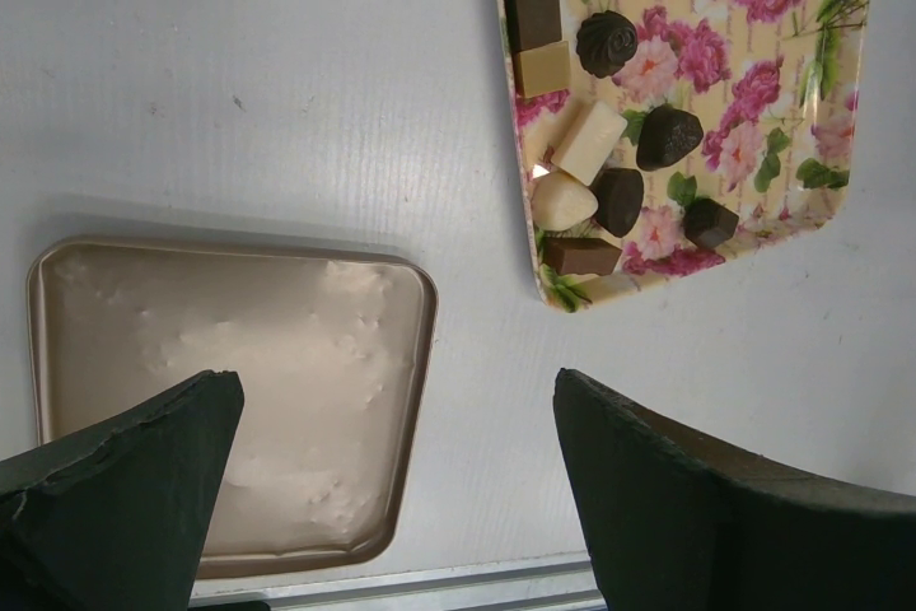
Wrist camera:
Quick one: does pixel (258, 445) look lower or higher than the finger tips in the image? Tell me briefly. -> In the image, pixel (258, 445) appears lower than the finger tips.
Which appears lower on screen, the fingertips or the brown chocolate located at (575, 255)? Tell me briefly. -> In the image, the fingertips appear lower than the brown chocolate located at (575, 255).
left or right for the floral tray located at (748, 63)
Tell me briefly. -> I'd say right.
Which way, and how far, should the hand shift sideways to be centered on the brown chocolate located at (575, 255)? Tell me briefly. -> Probably 0.09 m to the right.
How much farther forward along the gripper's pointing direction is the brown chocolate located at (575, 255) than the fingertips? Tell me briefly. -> 0.12 m in the pointing direction.
